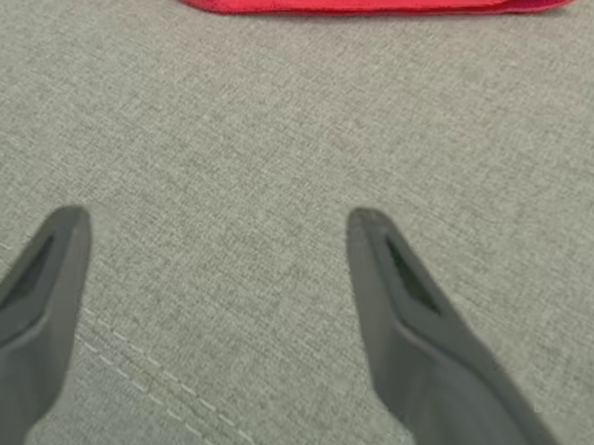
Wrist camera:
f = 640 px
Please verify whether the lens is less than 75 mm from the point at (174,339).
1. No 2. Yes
1
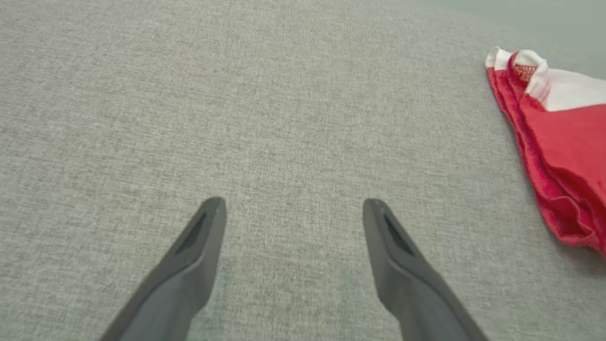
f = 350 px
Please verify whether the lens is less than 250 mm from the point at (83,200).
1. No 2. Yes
2
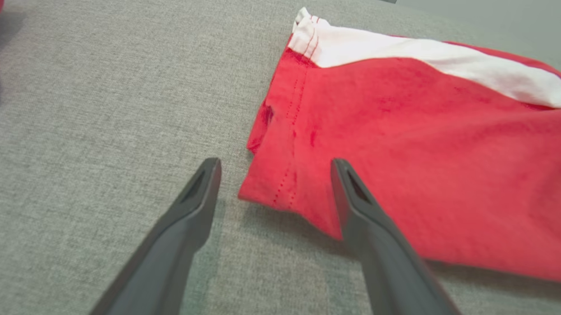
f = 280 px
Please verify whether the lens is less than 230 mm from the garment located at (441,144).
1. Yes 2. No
1
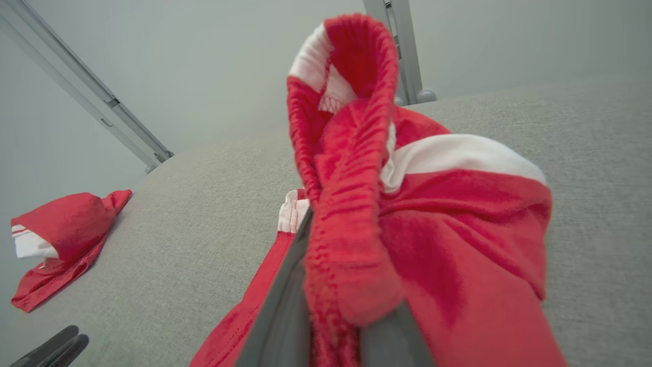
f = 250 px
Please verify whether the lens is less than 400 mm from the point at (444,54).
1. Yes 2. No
2
